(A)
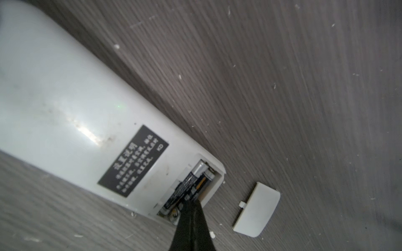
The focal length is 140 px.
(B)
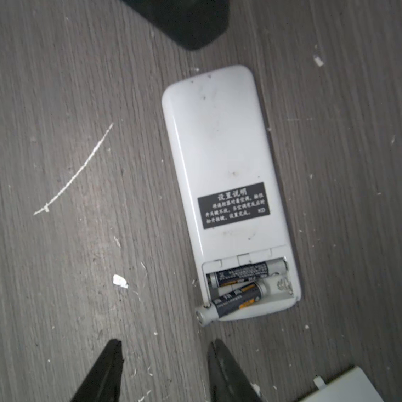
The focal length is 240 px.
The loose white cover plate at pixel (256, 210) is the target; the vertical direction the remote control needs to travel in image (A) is down.
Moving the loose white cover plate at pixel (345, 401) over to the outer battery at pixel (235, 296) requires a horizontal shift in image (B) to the left.
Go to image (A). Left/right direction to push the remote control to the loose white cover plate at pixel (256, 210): right.
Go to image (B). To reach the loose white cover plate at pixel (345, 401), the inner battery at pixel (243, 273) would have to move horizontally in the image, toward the right.
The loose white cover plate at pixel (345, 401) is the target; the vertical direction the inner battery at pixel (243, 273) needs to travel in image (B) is down.
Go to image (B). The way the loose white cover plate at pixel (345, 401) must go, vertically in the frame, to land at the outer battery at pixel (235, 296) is up.
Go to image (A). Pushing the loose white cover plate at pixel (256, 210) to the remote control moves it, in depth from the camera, closer
